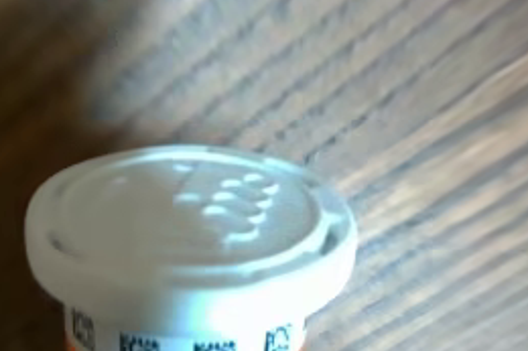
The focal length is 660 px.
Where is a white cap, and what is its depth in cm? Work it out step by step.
Pixel: (193, 238)
Endpoints: (27, 239), (356, 239)
Apparent size = 356 − 27 = 329 px
Actual size ≈ 3.5 cm
Distance from the camera = focal length × actual size / apparent size = 660 × 3.5 / 329 = 7.0 cm
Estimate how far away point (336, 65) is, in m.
0.10
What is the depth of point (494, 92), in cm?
10.3
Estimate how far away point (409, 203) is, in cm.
10.8
